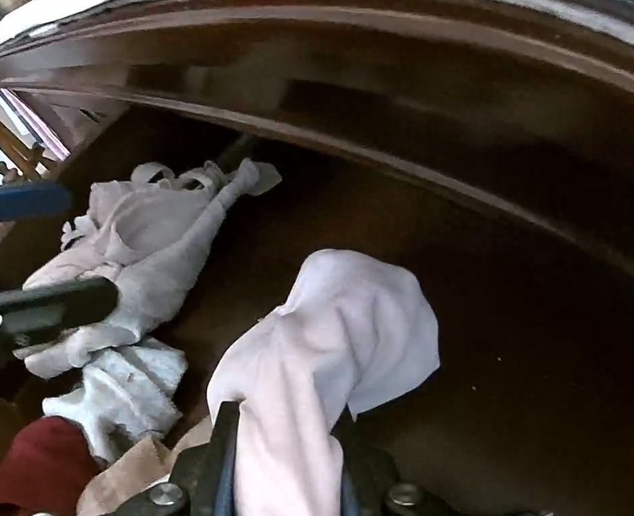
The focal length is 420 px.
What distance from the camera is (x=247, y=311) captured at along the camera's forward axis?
20.4cm

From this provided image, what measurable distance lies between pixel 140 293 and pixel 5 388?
5.13 inches

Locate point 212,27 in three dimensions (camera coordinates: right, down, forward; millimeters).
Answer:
(-24, -57, 88)

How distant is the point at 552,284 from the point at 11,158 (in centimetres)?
151.8

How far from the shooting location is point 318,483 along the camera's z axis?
0.08 meters

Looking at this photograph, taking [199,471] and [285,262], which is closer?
[199,471]

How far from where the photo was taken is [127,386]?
6.51 inches

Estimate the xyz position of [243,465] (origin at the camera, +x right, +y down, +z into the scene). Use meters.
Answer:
(-0.016, 0.046, 0.084)

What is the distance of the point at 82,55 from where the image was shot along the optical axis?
0.471 feet

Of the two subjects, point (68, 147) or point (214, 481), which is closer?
point (214, 481)

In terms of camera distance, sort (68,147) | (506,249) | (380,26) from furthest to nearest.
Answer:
1. (68,147)
2. (506,249)
3. (380,26)

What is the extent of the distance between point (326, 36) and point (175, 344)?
0.17 meters

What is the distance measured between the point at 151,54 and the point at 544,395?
0.20 m

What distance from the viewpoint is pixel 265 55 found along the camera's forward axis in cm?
9.1

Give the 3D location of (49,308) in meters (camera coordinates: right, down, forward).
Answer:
(-0.084, 0.014, 0.111)

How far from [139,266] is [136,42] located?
10.5 centimetres

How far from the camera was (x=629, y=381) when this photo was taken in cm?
14.1

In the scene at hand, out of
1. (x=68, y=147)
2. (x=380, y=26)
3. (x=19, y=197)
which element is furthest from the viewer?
(x=68, y=147)

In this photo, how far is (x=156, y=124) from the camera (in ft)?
0.75

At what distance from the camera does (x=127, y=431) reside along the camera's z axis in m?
0.16

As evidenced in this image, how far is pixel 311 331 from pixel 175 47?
90 mm

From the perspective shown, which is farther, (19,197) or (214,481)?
(19,197)

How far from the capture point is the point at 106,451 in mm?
151
